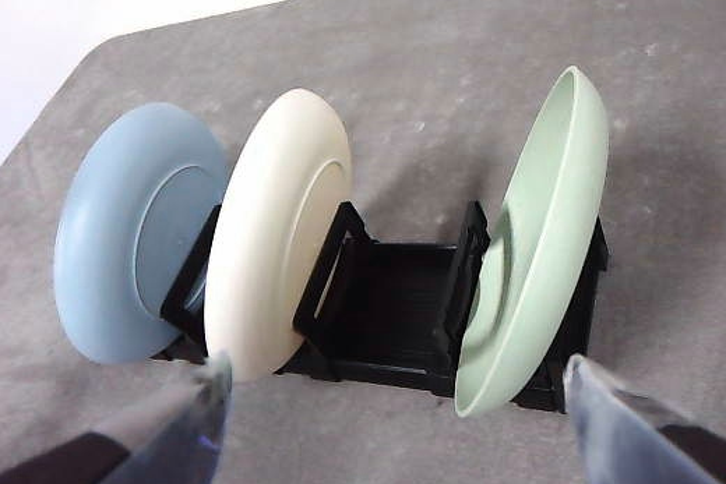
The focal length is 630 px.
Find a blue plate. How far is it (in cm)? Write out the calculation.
Position in the image: (119, 236)
Edge pixels: (92, 360), (173, 105)
Span in pixels = √((173 − 92)² + (360 − 105)²) = 268 px
True span ≈ 19.0 cm
Depth = focal length × true span / span in pixels = 630 × 19.0 / 268 = 44.7 cm
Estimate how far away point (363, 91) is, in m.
0.657
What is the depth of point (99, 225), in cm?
40.5
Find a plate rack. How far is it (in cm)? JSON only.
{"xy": [405, 310], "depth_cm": 47.2}
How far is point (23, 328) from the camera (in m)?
0.647
